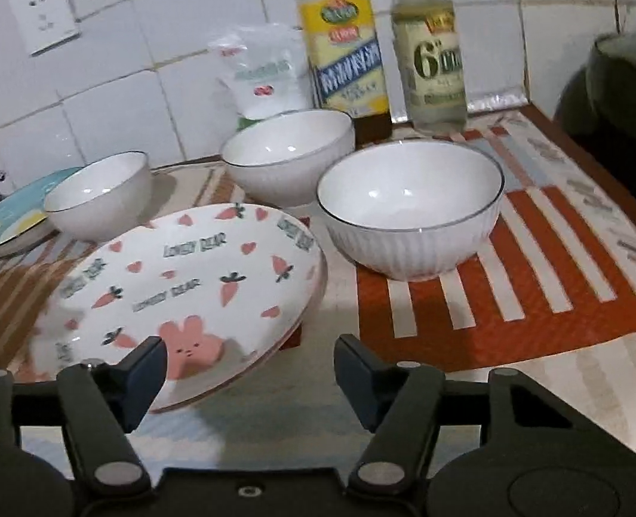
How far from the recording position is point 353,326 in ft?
0.859

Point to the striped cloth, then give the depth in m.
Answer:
(524,304), 0.249 m

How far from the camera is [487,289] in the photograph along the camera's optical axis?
26.6 cm

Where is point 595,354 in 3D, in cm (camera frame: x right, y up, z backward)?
(15.4, -5.2, -20.6)

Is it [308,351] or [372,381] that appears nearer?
[372,381]

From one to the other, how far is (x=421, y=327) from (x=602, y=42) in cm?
37.5

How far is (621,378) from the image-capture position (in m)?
0.189

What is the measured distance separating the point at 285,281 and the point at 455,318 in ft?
0.365

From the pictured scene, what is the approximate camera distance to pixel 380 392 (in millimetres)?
99

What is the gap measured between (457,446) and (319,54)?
38.2 centimetres

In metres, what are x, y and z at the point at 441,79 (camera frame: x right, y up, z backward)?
(0.134, 0.183, -0.426)

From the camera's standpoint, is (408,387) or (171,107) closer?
(408,387)

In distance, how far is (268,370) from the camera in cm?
24.4

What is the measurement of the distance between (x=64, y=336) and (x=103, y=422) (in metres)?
0.246

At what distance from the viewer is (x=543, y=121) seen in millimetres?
451

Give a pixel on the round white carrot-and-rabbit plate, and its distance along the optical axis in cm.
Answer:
[184, 292], 31.0 cm

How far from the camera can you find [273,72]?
46.5 centimetres

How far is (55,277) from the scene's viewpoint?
376mm

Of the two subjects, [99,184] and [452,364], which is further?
[99,184]
